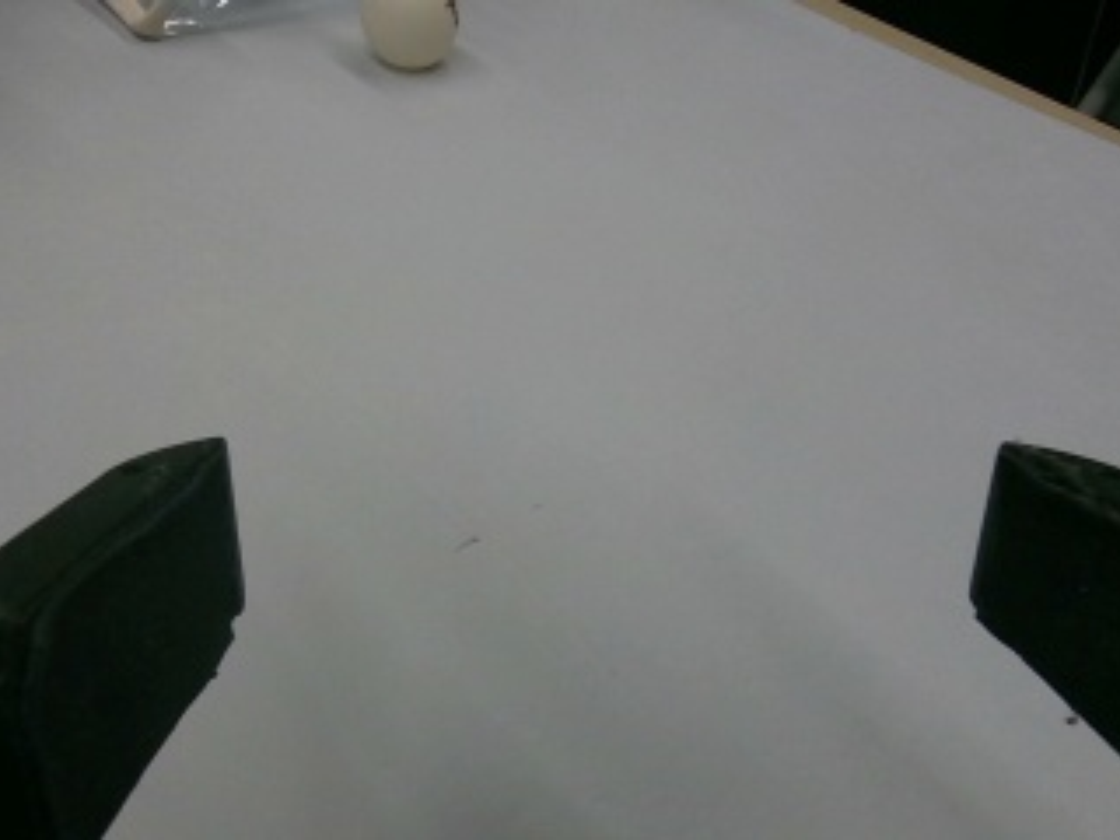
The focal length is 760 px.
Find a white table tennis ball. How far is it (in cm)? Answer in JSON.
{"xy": [400, 43], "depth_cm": 30.0}
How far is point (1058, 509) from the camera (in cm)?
7.7
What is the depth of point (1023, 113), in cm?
37.3
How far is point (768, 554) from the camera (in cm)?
18.0
